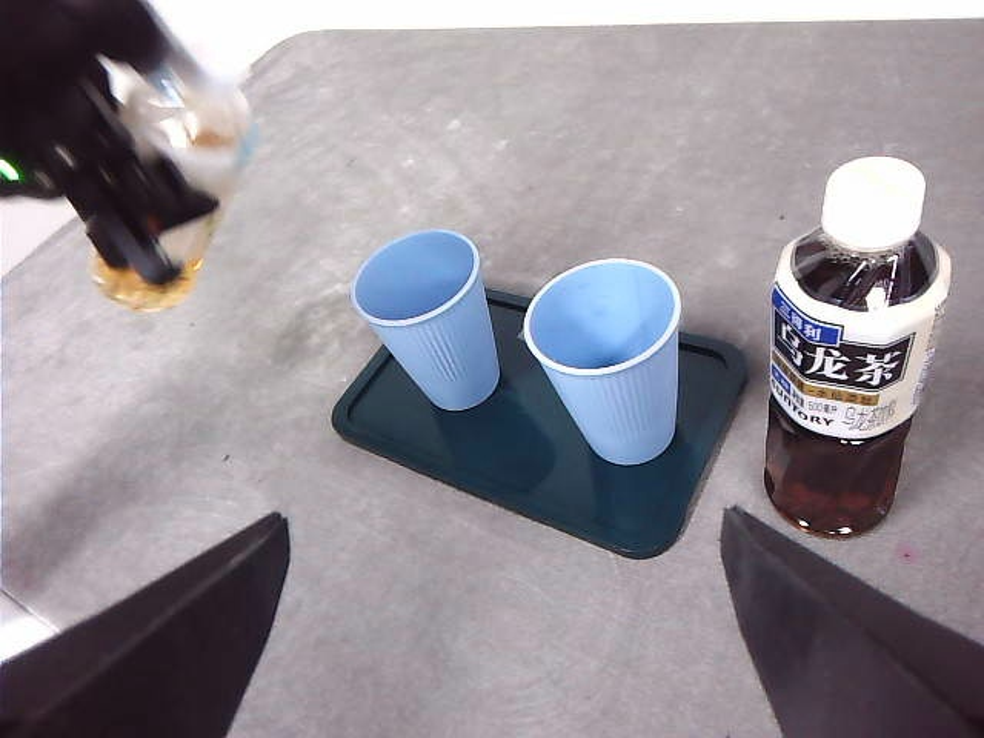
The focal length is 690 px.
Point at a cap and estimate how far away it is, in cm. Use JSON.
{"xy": [872, 199], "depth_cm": 23.5}
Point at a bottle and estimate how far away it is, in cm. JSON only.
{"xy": [863, 285], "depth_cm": 25.0}
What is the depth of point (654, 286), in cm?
37.9
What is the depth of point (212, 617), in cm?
9.6
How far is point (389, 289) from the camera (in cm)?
45.9
